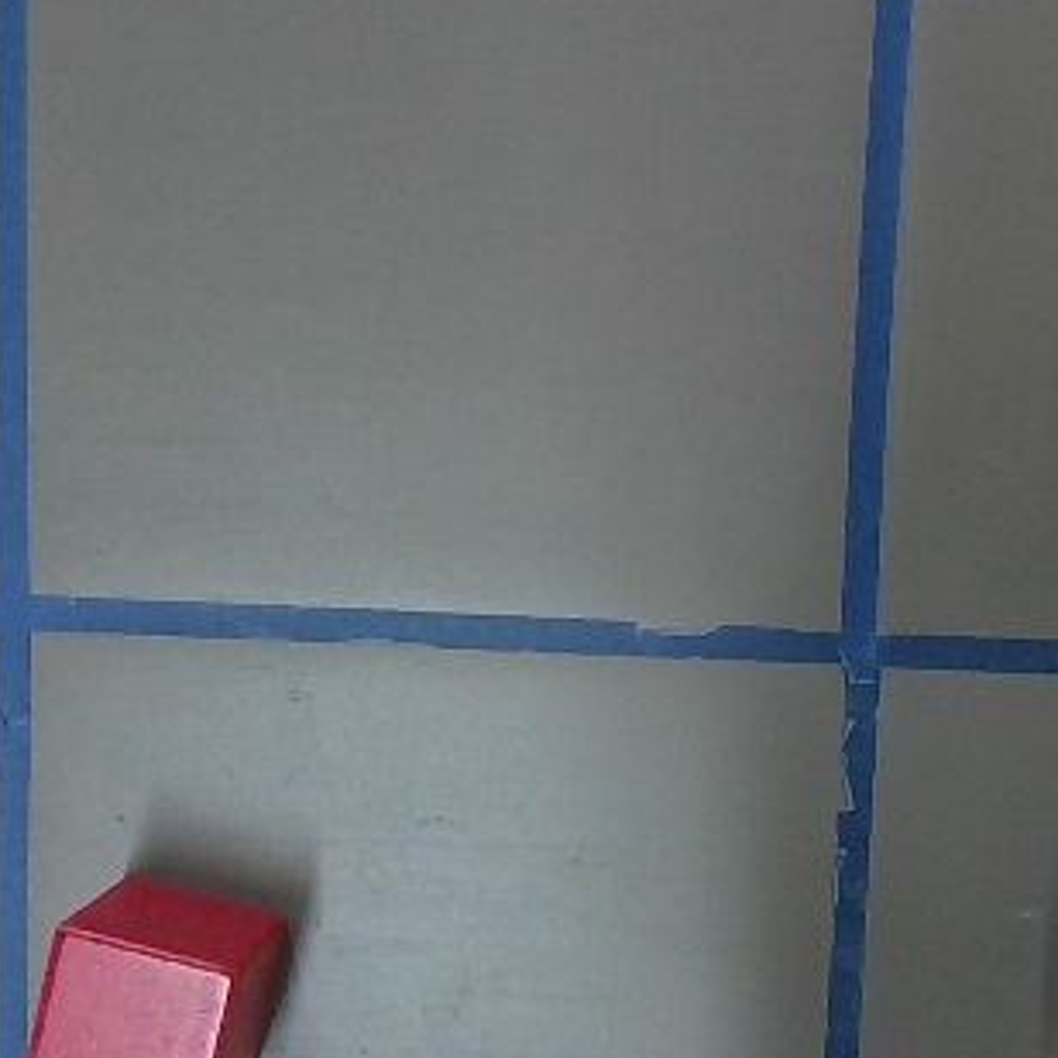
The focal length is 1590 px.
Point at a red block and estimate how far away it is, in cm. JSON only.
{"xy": [159, 984], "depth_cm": 40.9}
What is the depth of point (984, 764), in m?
0.45
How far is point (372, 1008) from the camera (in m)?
0.46
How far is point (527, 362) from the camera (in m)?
0.44
